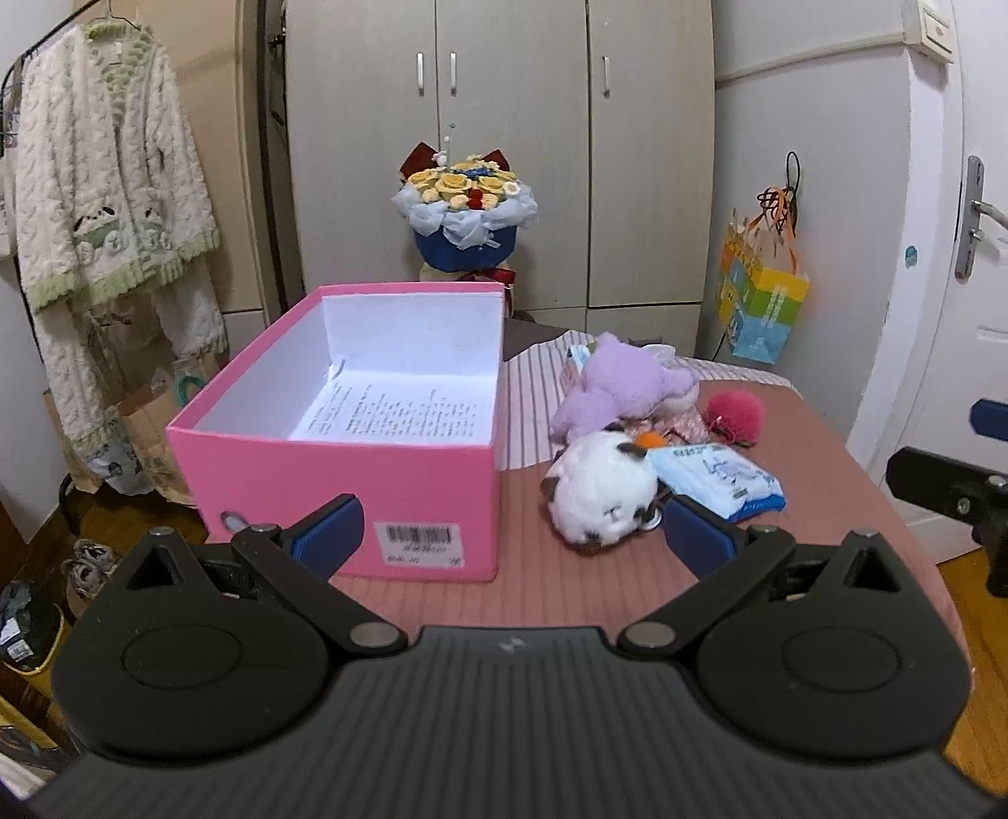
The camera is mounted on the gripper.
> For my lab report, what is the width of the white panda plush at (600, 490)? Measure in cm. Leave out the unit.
7.1
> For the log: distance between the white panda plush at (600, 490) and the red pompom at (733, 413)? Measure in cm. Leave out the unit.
20.1
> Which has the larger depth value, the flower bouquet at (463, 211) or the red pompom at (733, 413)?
flower bouquet
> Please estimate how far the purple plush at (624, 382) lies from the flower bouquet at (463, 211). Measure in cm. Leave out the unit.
53.3
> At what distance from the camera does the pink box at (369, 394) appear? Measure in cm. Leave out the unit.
48.9
